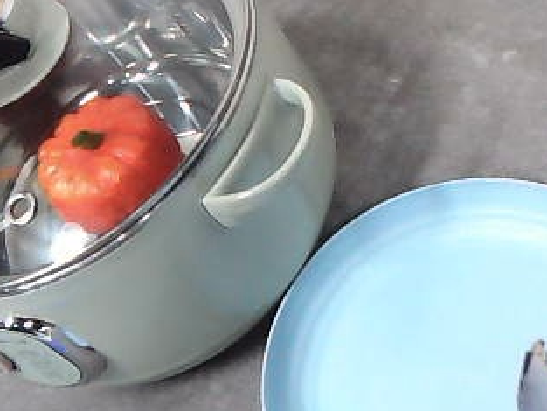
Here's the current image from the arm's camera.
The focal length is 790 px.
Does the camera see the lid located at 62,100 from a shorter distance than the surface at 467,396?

No.

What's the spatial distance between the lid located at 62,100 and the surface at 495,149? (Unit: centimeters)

26.4 cm.

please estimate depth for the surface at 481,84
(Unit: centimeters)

47.3 cm.

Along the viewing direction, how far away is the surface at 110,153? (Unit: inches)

16.3 in.

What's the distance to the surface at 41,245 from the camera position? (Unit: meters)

0.441 m.

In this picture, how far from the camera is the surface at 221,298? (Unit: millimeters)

391 mm.

